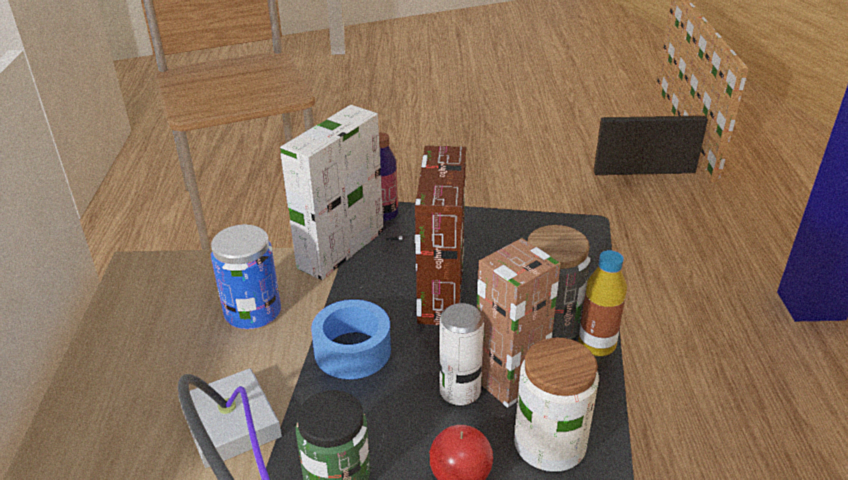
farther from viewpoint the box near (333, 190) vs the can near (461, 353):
the box
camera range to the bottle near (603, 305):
39.9 inches
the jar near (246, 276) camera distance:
41.5 inches
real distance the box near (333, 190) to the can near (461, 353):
13.7 inches
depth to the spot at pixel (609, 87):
135.7 inches
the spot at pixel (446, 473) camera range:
33.9 inches
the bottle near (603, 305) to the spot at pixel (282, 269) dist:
20.0 inches
